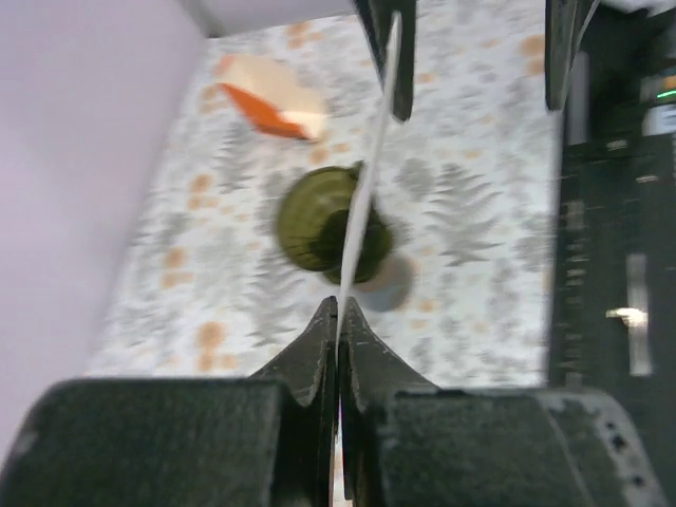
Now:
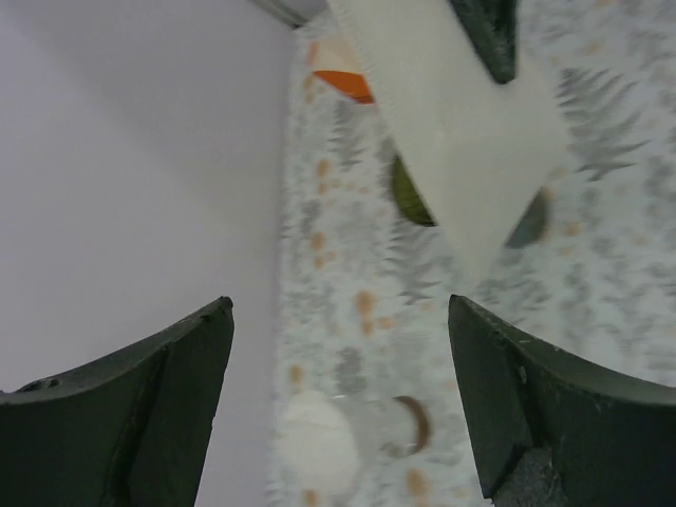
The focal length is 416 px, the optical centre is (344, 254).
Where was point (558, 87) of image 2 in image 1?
[439, 176]
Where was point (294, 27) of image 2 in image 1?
[209, 36]
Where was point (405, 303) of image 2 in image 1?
[254, 344]
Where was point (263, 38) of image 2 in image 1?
[173, 32]
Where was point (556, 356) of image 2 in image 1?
on the gripper
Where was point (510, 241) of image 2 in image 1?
[373, 303]
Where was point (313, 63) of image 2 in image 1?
[220, 76]
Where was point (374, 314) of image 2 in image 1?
[218, 349]
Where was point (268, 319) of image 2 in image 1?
[89, 333]
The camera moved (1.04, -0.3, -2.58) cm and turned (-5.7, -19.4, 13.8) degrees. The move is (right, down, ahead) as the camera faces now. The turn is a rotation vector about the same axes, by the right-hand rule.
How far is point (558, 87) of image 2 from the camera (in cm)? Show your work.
Same point in image 1: (439, 176)
Lens distortion: small
Corrected for the turn = (439, 176) rotated by (5.7, 19.4, -13.8) degrees = (578, 74)
Parallax in x = 578 - 558 = 20 px
Pixels from centre = 578 - 344 = 234 px
Depth = (focal length * move right - pixels from centre * move ahead) / parallax = (416 * 1.04 - 234 * (-2.58)) / 20 = (432.64 - (-603.72)) / 20 = 1036.36 / 20 = 51.8 cm
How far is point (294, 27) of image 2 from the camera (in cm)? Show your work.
Same point in image 1: (209, 36)
Lens distortion: small
Corrected for the turn = (209, 36) rotated by (5.7, 19.4, -13.8) degrees = (299, 20)
Parallax in y = 20 - 27 = -7 px, too small to triangulate
Depth: about 97.6 cm
